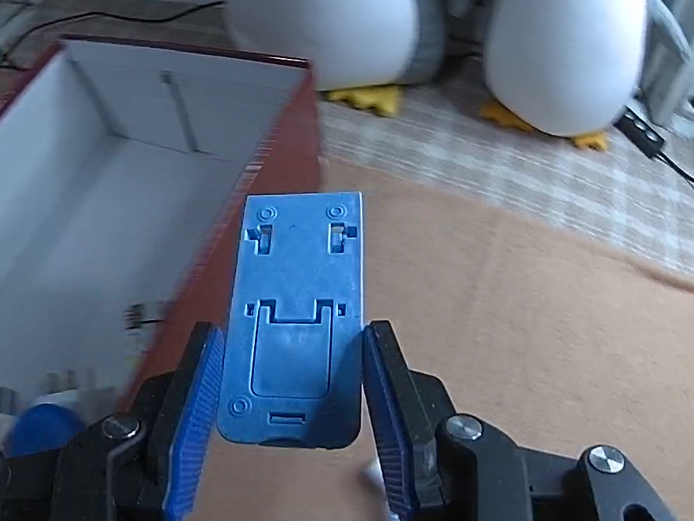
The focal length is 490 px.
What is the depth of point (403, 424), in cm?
7.9
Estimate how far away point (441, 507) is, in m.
0.063
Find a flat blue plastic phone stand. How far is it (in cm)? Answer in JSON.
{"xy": [298, 322], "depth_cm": 12.1}
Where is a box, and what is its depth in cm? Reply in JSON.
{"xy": [100, 169], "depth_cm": 35.5}
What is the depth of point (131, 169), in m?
0.352
